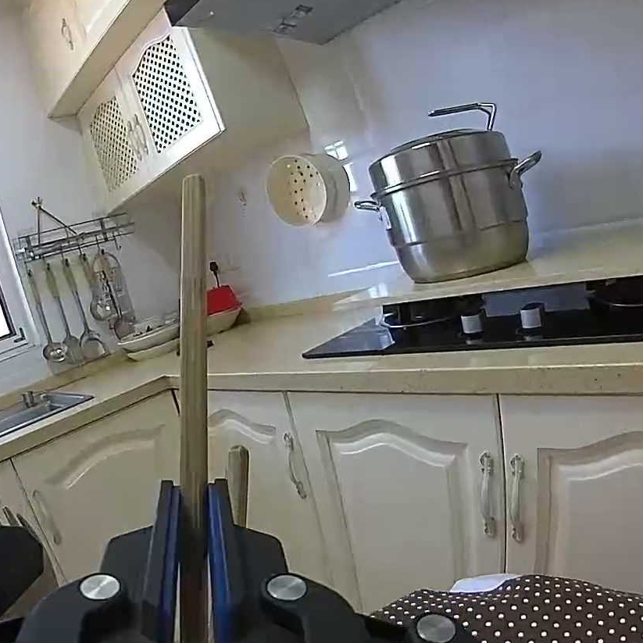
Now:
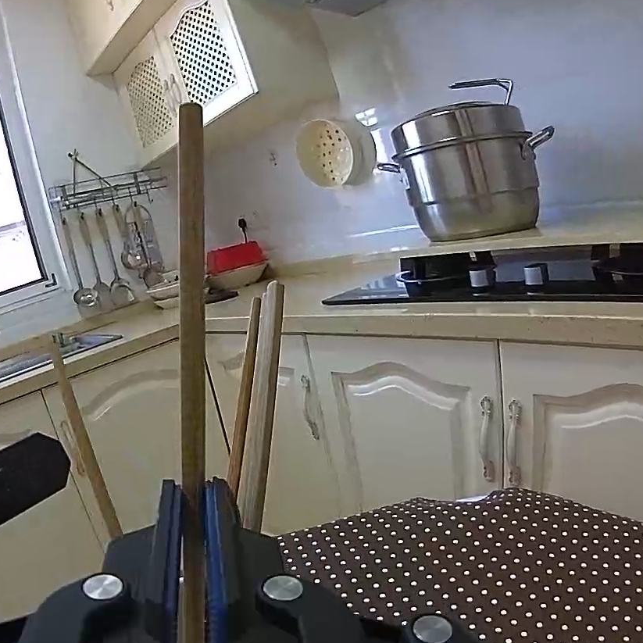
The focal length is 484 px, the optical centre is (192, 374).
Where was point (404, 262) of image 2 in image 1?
[387, 308]
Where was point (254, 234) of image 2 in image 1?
[226, 278]
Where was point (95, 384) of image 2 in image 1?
[67, 449]
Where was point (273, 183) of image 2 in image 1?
[244, 224]
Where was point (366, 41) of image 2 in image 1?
[336, 70]
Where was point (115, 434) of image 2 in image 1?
[89, 502]
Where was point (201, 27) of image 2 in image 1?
[163, 64]
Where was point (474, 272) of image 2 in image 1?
[466, 317]
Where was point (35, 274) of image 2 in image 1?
[3, 329]
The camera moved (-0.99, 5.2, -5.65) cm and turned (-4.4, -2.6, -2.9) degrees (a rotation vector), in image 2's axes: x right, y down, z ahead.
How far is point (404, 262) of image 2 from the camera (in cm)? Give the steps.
Match in image 1: (387, 308)
Lens distortion: too large to triangulate
Estimated depth ≈ 97.1 cm
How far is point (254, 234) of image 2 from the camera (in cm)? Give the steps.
Match in image 1: (226, 278)
Lens distortion: small
Without the rotation = (226, 278) rotated by (4.4, 2.6, 2.9) degrees = (255, 241)
Disparity in y = 241 − 234 = 7 px, too small to triangulate
Estimated depth ≈ 181.3 cm
